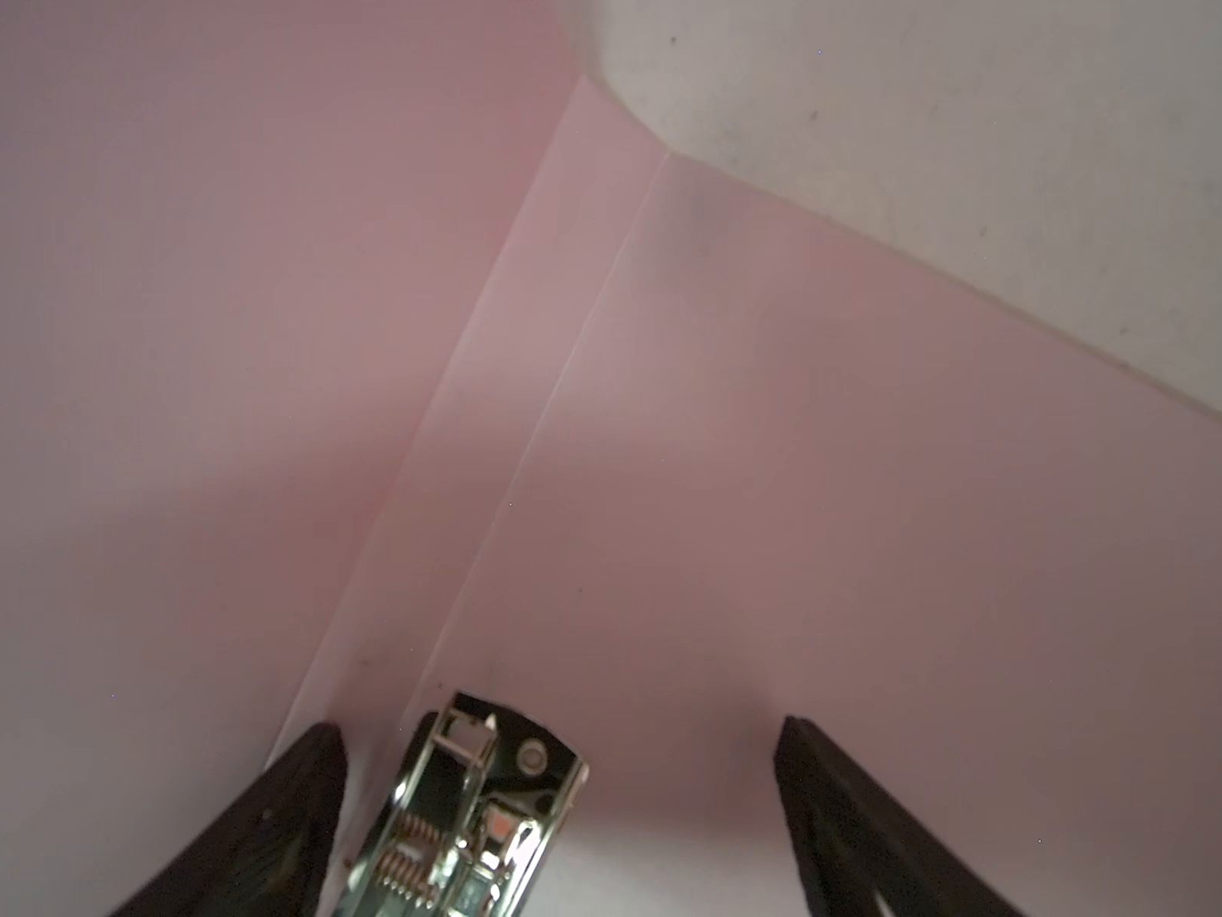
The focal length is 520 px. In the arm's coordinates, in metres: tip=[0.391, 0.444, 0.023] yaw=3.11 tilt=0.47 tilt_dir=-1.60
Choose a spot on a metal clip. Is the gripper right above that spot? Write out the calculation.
Metal clip: at (476, 818)
Going straight down, the gripper lands at: (548, 745)
Offset right in the picture ≈ -0.013 m
Offset up in the picture ≈ -0.010 m
Picture right, in the arm's axes = (cos(yaw), sin(yaw)) = (cos(3.11), sin(3.11)) = (-1.000, 0.032)
Picture up, in the arm's axes = (-sin(yaw), cos(yaw)) = (-0.032, -1.000)
Move = offset right × picture right + offset up × picture up = -0.013 × (-1.000, 0.032) + (-0.010) × (-0.032, -1.000) = (0.013, 0.010) m
Target = tip + move = (0.391, 0.444) + (0.013, 0.010) = (0.404, 0.454) m
Distance to move = √(0.013² + 0.010²) = 0.016 m
Lined up (within 0.02 m)? 0.016 < 0.02, so yes
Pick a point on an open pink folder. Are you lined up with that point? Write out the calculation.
Open pink folder: at (840, 476)
Going straight down, the gripper lands at: (548, 745)
Offset right in the picture ≈ 0.056 m
Offset up in the picture ≈ 0.047 m
Picture right, in the arm's axes = (cos(yaw), sin(yaw)) = (cos(3.11), sin(3.11)) = (-1.000, 0.032)
Picture up, in the arm's axes = (-sin(yaw), cos(yaw)) = (-0.032, -1.000)
Move = offset right × picture right + offset up × picture up = 0.056 × (-1.000, 0.032) + 0.047 × (-0.032, -1.000) = (-0.058, -0.045) m
Target = tip + move = (0.391, 0.444) + (-0.058, -0.045) = (0.333, 0.399) m
Distance to move = √((-0.058)² + (-0.045)²) = 0.073 m
Lined up (within 0.02 m)? 0.073 ≥ 0.02, so no
